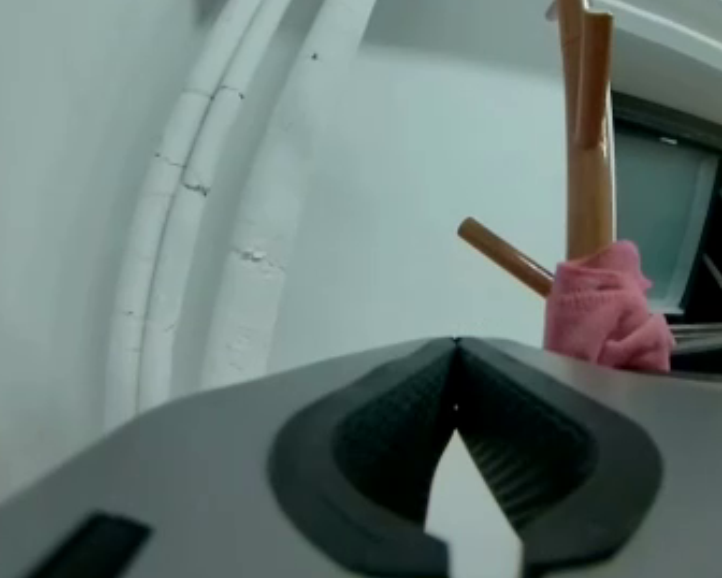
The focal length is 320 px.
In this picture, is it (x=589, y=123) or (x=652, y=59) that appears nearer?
(x=589, y=123)

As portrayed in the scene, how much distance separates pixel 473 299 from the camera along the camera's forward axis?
23.11 inches

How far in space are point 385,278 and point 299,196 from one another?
244 millimetres

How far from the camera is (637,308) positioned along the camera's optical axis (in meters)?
0.128

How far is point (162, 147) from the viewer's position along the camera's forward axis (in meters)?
0.433

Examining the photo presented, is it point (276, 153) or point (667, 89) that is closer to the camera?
point (276, 153)

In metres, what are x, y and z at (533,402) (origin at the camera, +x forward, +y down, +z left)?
(0.074, 0.030, -0.040)

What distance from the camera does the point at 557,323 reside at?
15.0 centimetres

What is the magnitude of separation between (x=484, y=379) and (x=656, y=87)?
4.031 feet

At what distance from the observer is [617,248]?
148 mm

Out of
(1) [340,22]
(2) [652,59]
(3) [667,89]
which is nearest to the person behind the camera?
(1) [340,22]

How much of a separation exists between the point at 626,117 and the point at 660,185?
34.1cm

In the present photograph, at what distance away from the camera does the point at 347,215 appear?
61.5cm

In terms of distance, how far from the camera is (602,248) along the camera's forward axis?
0.531 feet

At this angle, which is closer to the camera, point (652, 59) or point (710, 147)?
point (652, 59)

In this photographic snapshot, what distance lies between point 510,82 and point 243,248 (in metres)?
0.627

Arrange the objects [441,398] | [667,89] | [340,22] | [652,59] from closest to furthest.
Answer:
[441,398]
[340,22]
[652,59]
[667,89]

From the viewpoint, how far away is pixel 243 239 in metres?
0.407

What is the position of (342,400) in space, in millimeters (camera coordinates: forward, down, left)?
(80, 26, 5)

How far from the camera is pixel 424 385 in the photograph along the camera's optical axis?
3.87 inches

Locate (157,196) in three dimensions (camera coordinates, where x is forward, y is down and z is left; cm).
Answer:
(43.3, -11.0, 29.1)

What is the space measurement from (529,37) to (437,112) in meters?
0.334

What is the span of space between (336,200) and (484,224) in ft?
0.952
